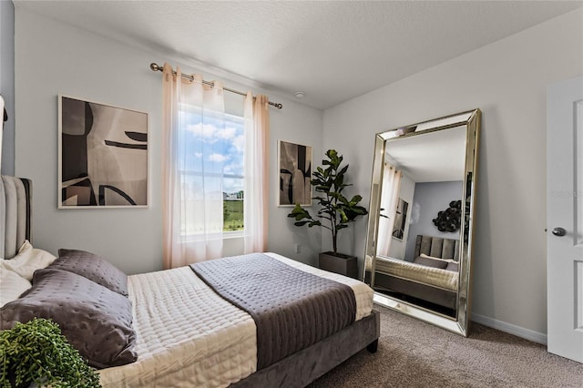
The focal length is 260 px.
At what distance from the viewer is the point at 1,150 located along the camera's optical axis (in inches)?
64.2

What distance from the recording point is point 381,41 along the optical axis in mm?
2363

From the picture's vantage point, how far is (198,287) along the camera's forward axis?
1920 mm

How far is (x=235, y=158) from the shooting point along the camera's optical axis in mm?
3127

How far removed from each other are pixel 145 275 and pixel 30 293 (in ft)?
3.65

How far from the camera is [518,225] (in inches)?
88.2

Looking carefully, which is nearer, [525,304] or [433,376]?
[433,376]

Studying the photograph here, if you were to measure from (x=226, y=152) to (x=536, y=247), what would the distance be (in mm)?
3063

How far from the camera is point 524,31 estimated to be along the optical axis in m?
2.20

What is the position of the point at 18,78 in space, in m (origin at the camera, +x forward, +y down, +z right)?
(1.97, -0.88, -2.08)

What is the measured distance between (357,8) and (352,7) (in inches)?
1.7

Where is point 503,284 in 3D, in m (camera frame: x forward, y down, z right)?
(2.31, 0.82, 1.90)

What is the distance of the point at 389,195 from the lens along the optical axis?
311 cm

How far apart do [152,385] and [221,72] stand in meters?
2.90

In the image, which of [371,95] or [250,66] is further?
[371,95]

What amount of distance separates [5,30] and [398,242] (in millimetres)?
3786

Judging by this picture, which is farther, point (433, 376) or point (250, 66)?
point (250, 66)

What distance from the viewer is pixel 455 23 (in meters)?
2.12

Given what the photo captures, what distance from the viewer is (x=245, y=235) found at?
125 inches

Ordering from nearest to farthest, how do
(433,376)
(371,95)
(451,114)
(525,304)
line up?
(433,376) < (525,304) < (451,114) < (371,95)

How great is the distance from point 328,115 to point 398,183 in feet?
5.42

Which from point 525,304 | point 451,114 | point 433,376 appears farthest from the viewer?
point 451,114

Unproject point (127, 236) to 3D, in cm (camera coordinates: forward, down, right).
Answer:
(241, 40, -154)
